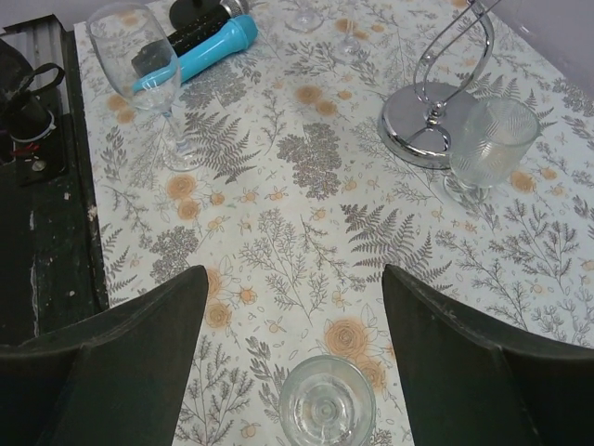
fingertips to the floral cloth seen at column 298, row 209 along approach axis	0.231 meters
